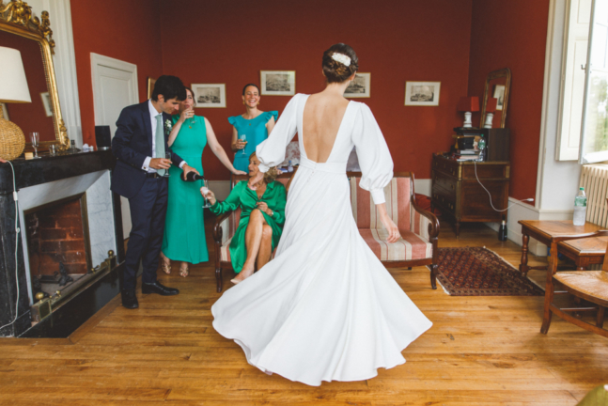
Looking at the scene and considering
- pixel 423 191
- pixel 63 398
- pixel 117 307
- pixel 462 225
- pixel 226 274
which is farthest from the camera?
pixel 423 191

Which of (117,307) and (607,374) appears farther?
(117,307)

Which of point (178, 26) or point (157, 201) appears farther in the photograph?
point (178, 26)

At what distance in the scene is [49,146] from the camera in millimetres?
3590

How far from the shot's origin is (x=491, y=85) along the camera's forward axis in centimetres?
572

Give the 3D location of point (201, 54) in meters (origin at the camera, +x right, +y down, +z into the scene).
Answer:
(-1.70, -2.47, 6.74)

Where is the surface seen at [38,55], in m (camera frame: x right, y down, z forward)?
(-2.32, -1.29, 3.58)

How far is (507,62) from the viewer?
17.2 feet

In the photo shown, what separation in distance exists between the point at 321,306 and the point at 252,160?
1577 mm

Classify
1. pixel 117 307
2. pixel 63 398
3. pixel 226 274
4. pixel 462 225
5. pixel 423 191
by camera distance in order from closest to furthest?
pixel 63 398, pixel 117 307, pixel 226 274, pixel 462 225, pixel 423 191

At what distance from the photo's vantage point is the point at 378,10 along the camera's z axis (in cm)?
656

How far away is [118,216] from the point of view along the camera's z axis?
4114 mm

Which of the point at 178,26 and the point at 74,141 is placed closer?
the point at 74,141

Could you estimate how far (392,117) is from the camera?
270 inches

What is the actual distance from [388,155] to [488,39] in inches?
190

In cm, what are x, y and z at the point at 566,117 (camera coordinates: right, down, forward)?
(265, -87, 402)

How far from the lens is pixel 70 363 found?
250 centimetres

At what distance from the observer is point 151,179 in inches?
127

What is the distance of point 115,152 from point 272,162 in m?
1.47

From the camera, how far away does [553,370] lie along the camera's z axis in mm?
2354

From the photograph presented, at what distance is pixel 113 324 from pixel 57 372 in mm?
613

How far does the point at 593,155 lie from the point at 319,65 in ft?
14.0

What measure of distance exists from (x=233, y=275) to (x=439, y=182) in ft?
12.1
